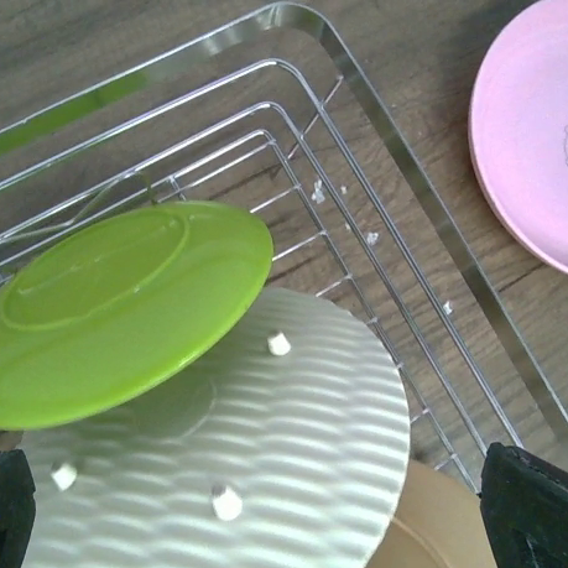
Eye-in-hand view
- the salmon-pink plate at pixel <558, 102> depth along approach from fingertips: 28.5 cm
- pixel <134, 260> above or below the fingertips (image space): above
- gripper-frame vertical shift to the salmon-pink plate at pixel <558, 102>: up 5.7 cm
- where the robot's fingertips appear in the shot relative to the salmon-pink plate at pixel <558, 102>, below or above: below
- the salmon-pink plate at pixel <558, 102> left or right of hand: right
